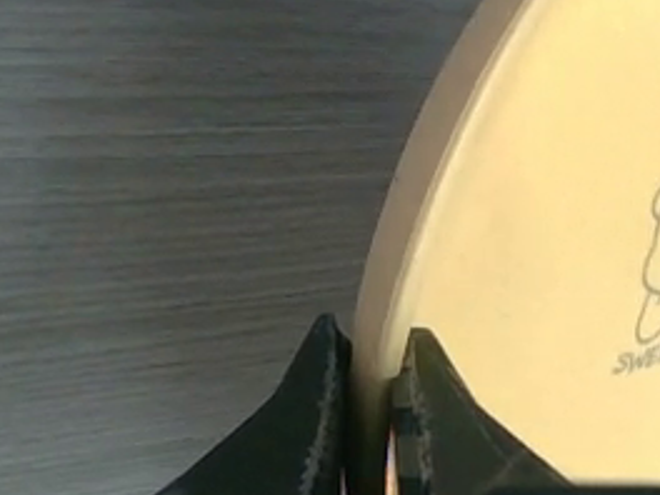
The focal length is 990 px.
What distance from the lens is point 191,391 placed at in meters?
0.305

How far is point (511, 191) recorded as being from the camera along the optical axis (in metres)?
0.158

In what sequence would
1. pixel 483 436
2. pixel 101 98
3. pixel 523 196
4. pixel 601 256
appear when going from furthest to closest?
1. pixel 101 98
2. pixel 601 256
3. pixel 523 196
4. pixel 483 436

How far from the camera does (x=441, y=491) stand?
0.082m

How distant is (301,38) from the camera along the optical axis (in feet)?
1.079

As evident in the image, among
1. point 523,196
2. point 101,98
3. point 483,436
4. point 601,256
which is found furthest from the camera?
point 101,98

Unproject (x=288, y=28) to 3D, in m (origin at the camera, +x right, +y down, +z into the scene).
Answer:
(-0.013, -0.073, 0.328)

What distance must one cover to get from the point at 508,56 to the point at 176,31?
0.705 feet

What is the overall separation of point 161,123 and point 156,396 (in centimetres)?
8.3

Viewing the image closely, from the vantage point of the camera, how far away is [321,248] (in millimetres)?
326

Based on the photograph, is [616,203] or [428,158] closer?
[428,158]

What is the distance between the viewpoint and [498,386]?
171 millimetres

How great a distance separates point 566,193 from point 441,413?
0.076m

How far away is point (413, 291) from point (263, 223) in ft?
0.662

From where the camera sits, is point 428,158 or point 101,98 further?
point 101,98

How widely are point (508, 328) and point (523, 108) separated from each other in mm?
39

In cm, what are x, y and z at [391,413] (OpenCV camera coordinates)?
(0.8, 2.0, 12.0)

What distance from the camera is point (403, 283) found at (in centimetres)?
11.9

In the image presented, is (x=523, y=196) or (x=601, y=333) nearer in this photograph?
(x=523, y=196)

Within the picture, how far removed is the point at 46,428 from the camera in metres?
0.287

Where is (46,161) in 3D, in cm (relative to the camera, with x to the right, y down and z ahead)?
(-8.2, -2.5, 29.3)

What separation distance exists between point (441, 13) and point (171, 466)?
0.597 ft

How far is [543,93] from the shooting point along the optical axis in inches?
6.09
